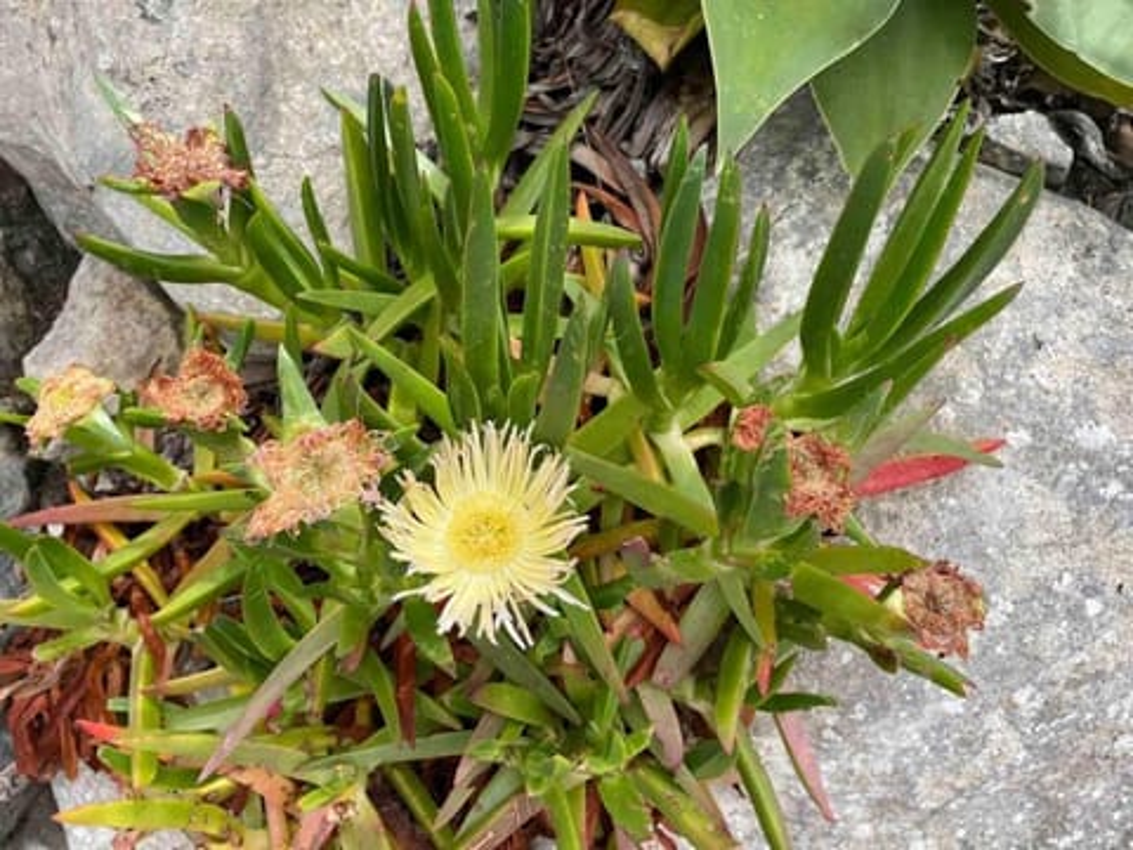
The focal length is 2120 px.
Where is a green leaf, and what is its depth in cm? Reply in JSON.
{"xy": [843, 260], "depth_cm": 82.8}
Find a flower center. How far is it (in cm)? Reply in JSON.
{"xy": [482, 534], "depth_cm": 82.2}
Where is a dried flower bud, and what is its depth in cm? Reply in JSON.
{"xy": [315, 475], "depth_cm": 76.6}
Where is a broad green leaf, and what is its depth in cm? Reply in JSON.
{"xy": [645, 492], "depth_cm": 85.6}
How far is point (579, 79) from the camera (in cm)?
105.7
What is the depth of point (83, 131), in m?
1.079
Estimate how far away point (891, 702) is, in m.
1.017
